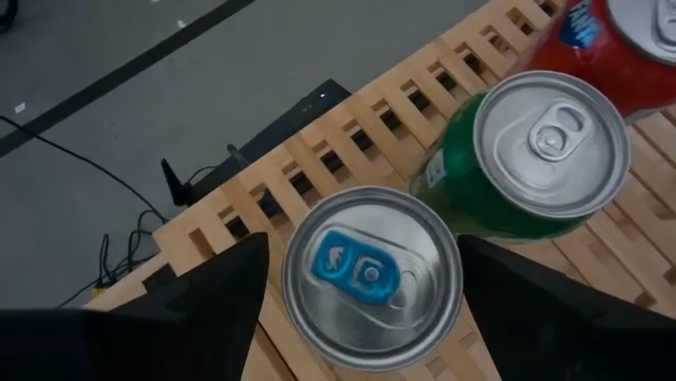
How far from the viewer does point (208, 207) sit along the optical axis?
0.238 m

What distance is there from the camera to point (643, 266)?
0.228 meters

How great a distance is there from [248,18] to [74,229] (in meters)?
1.063

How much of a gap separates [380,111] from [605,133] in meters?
0.158

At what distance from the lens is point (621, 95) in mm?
138

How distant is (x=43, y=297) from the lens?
119.5cm

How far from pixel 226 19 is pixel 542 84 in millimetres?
1572

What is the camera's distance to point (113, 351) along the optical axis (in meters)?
0.040

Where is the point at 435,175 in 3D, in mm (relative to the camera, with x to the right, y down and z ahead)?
(41, -8, 147)

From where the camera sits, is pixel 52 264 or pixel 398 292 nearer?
pixel 398 292

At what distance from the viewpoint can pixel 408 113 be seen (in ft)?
0.827

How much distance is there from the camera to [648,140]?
24.9 cm

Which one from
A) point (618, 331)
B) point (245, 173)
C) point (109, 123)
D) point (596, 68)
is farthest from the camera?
point (109, 123)

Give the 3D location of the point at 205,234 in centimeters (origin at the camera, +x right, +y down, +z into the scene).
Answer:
(-9.3, 2.8, 23.4)

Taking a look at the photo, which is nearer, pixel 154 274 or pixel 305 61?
pixel 154 274

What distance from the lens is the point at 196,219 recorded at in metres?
0.237

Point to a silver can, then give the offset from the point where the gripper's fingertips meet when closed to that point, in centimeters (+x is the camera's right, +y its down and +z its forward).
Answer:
(372, 277), offset (-0.1, 0.4, -1.4)

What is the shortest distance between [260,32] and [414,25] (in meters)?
0.640
